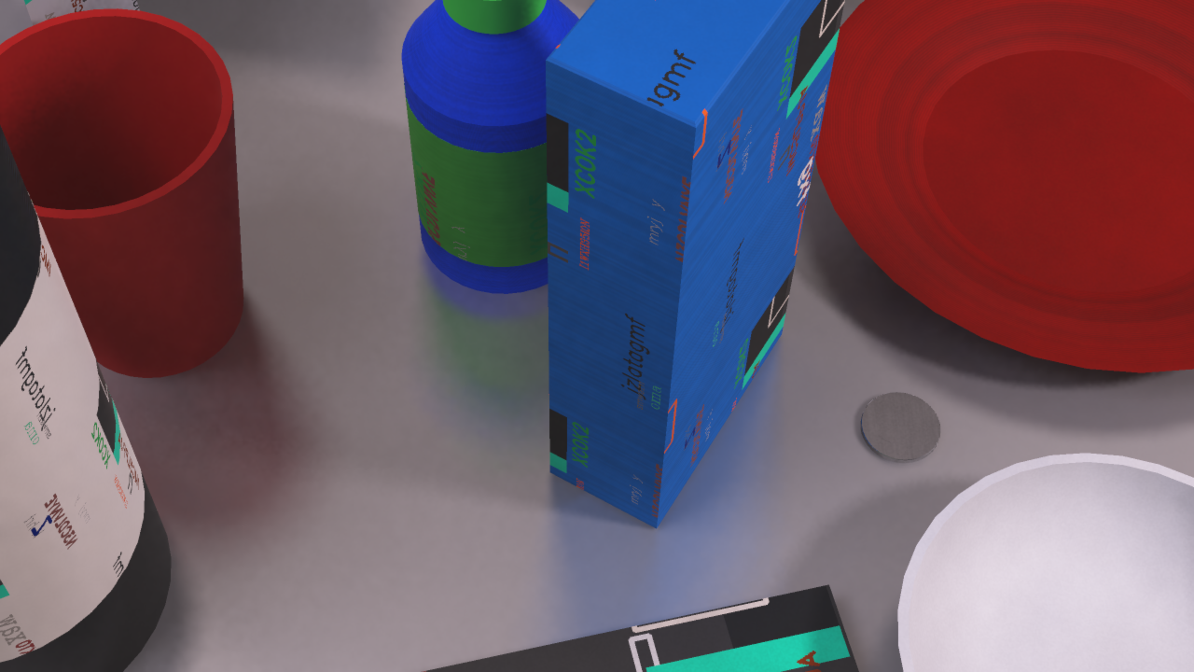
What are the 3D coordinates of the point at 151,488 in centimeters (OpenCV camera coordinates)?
(-13.6, 4.6, 52.6)

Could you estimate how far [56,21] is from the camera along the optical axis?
0.50 metres

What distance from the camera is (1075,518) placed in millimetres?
510

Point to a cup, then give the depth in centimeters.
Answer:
(119, 143), 53.9 centimeters

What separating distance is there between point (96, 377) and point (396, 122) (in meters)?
0.21

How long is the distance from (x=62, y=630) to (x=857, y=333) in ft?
0.86

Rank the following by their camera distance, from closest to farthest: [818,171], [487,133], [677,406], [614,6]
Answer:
[614,6] → [677,406] → [487,133] → [818,171]

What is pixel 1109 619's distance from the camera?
503mm

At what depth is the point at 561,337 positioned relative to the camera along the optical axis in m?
0.47

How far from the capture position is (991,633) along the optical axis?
49.9cm

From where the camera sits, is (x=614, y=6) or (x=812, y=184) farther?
(x=812, y=184)

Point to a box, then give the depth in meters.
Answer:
(673, 225), 0.399 meters

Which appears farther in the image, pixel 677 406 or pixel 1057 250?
pixel 1057 250

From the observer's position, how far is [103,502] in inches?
17.35

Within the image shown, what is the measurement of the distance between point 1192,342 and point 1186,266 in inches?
1.63

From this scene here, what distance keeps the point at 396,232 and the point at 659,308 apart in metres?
0.18

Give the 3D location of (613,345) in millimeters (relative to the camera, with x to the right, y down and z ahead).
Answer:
(4, 3, 454)

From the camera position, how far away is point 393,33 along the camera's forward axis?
63.4 cm

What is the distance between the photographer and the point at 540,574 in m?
0.51
